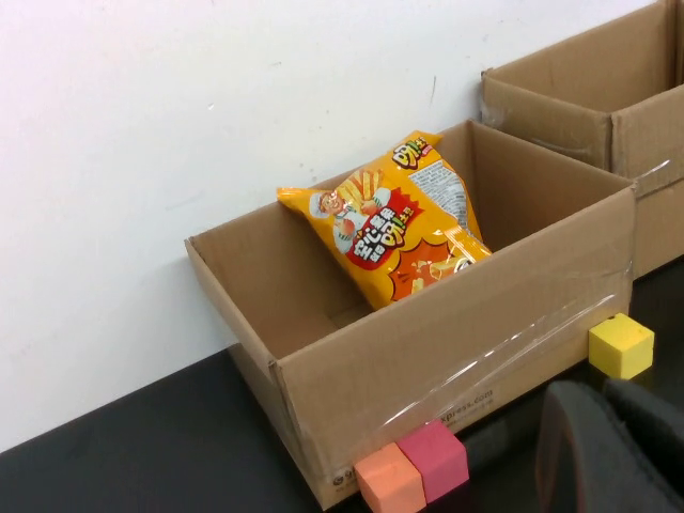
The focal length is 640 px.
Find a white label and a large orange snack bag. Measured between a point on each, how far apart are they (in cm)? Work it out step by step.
White label: at (442, 186), depth ~ 57.1 cm
Large orange snack bag: at (398, 223), depth ~ 55.1 cm
Gap across the image ~ 5.4 cm
Depth gap = 57.1 - 55.1 = 2.0 cm
Distance = sqrt(gap across the image**2 + depth gap**2) = sqrt(5.4**2 + 2.0**2) = 5.8 cm
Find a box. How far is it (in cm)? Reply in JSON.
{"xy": [345, 376], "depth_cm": 42.8}
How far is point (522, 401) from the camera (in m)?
0.530
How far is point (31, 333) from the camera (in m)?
0.580
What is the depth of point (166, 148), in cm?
56.5
